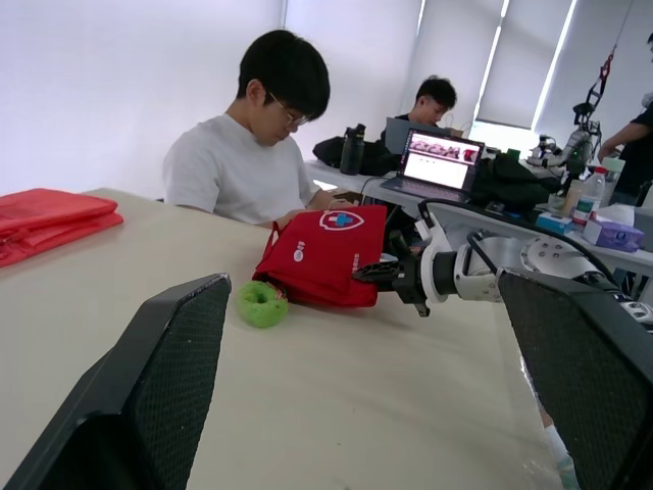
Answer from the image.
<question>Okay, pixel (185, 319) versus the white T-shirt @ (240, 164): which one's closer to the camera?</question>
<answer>pixel (185, 319)</answer>
